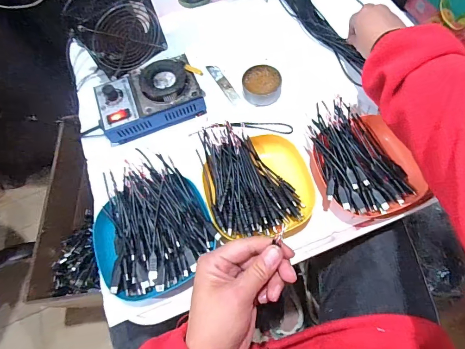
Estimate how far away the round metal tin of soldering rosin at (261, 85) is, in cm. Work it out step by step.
Edges: (261, 64), (261, 106)
True span ≈ 6.8 cm
Apparent span = 106 − 64 = 42 px
Focal length ≈ 320 px
Depth = focal length × true span / apparent span = 320 × 6.8 / 42 = 51.8 cm
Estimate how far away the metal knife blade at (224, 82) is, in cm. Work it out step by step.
Edges: (210, 65), (237, 103)
True span ≈ 7.8 cm
Apparent span = √((237 − 210)² + (103 − 65)²) = 47 px
Depth = focal length × true span / apparent span = 320 × 7.8 / 47 = 53.1 cm
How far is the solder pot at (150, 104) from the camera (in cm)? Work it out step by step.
Edges: (99, 122), (199, 85)
True span ≈ 16.5 cm
Apparent span = √((199 − 99)² + (122 − 85)²) = 107 px
Depth = focal length × true span / apparent span = 320 × 16.5 / 107 = 49.3 cm
